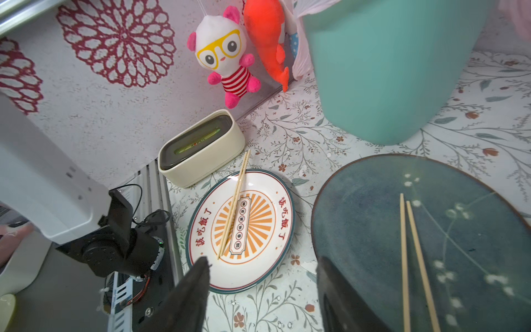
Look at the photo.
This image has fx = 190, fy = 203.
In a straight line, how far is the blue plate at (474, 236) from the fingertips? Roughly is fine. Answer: 26 centimeters
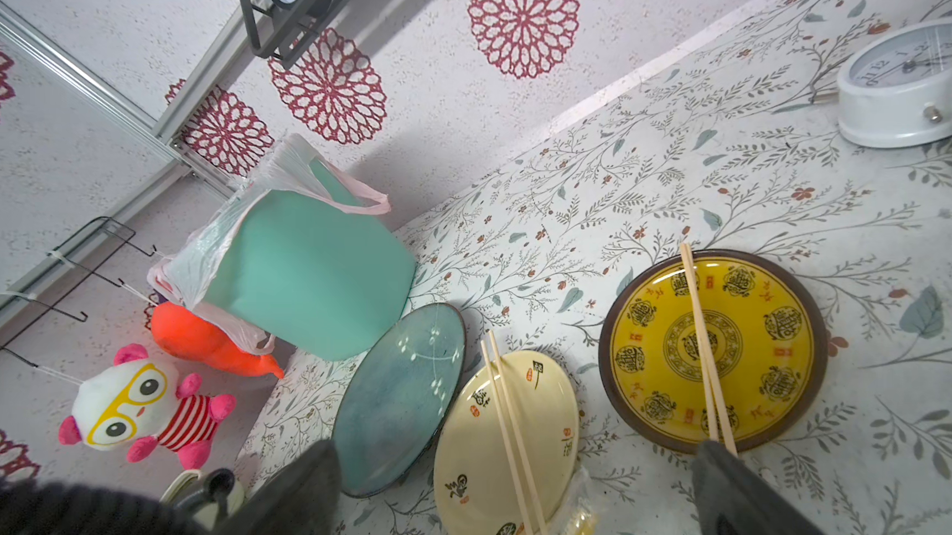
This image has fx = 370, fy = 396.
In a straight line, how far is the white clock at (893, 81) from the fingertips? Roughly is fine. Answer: 39 centimeters
